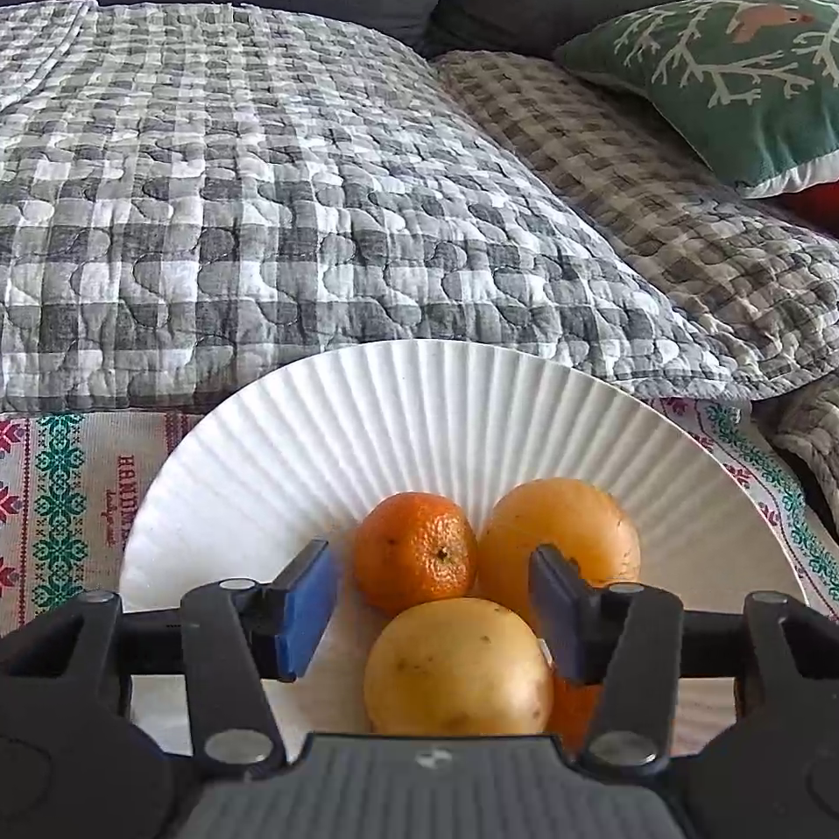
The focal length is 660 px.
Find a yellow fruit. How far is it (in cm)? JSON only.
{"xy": [575, 518], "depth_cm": 18.7}
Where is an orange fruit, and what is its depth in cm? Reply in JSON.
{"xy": [415, 549], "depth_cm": 18.2}
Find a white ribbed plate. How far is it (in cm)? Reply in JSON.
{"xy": [299, 454], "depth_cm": 20.5}
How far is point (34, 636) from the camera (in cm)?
7.8
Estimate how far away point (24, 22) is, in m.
0.42
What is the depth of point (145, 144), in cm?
27.1
